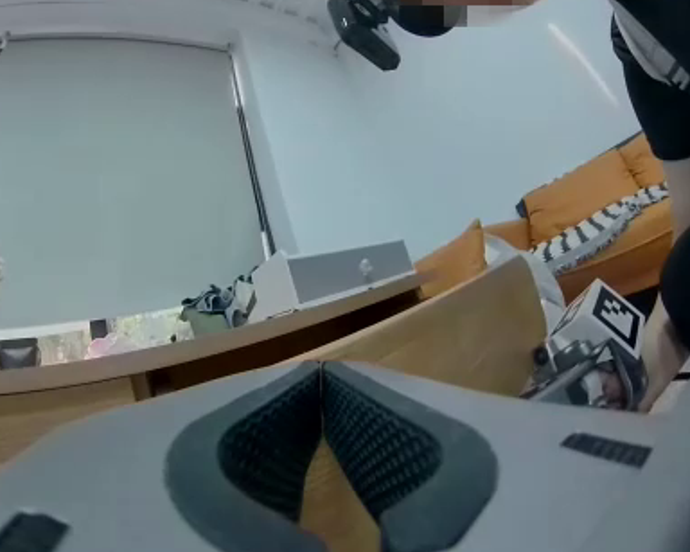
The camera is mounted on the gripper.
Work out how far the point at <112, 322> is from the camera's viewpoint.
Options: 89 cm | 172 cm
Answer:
89 cm
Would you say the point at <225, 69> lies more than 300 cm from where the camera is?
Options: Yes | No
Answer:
No
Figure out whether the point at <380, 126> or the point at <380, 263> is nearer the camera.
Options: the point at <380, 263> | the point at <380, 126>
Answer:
the point at <380, 263>
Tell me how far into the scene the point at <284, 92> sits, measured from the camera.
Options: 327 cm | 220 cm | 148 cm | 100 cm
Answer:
148 cm
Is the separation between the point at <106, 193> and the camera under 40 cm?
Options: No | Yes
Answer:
No
